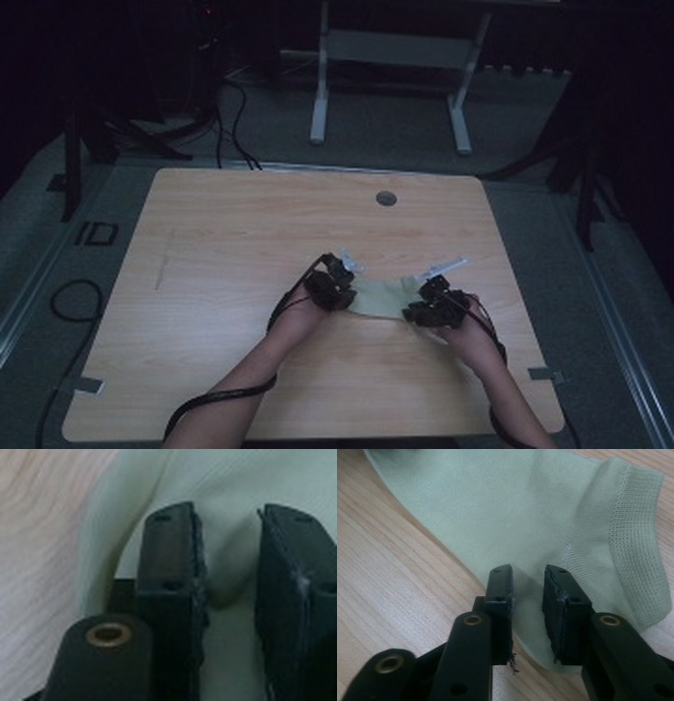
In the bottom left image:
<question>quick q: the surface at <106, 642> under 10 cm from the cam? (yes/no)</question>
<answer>yes</answer>
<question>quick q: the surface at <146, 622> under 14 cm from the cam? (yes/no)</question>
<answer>yes</answer>
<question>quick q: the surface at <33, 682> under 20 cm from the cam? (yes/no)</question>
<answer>yes</answer>
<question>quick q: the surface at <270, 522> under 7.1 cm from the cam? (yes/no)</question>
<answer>no</answer>
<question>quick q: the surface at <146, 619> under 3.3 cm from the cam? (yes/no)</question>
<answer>no</answer>
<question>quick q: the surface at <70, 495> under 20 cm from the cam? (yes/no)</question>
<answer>yes</answer>
